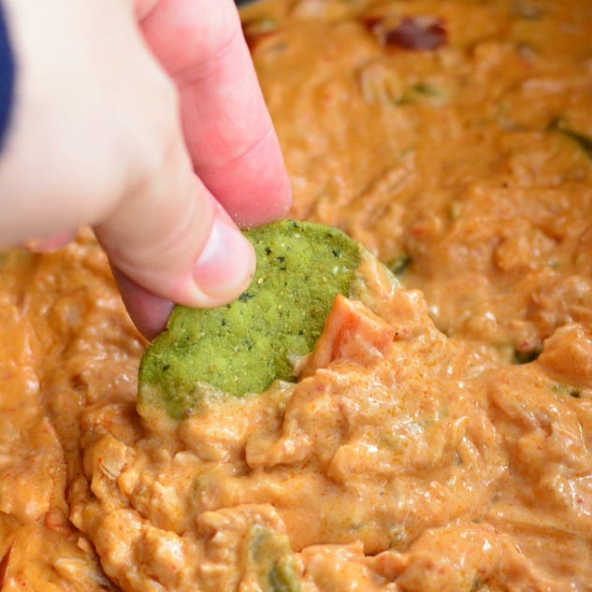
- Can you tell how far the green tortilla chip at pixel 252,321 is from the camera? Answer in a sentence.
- The camera sees the green tortilla chip at pixel 252,321 at a depth of 35 centimeters.
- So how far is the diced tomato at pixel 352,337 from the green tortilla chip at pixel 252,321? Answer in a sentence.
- The estimated distance from the green tortilla chip at pixel 252,321 to the diced tomato at pixel 352,337 is 2 centimeters.
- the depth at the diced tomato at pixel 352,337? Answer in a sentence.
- In camera coordinates, the diced tomato at pixel 352,337 has a depth of 34 centimeters.
